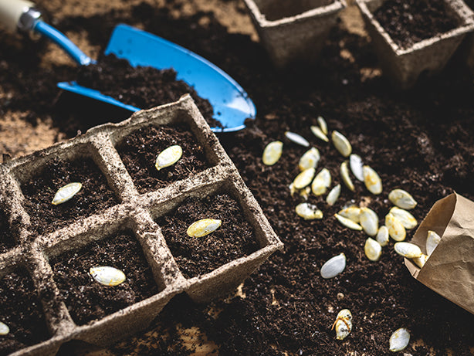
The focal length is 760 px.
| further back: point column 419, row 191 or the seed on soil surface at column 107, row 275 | point column 419, row 191 |
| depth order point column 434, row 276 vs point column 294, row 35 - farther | point column 294, row 35 |
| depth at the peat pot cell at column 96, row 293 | 37.7 cm |
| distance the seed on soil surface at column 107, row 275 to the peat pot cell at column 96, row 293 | 1.0 cm |
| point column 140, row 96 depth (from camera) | 46.1 cm |
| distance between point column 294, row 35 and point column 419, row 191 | 12.8 cm |
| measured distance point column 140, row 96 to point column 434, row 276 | 20.3 cm |
